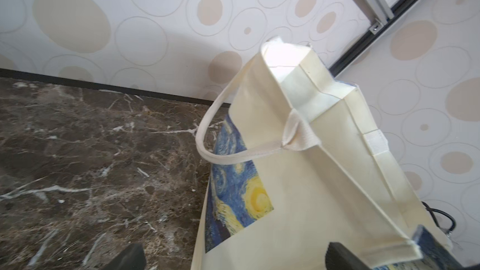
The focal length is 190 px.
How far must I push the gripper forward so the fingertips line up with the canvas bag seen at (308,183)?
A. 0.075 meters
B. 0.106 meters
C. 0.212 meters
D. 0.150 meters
A
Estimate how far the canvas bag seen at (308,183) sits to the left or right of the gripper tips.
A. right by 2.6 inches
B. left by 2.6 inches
A
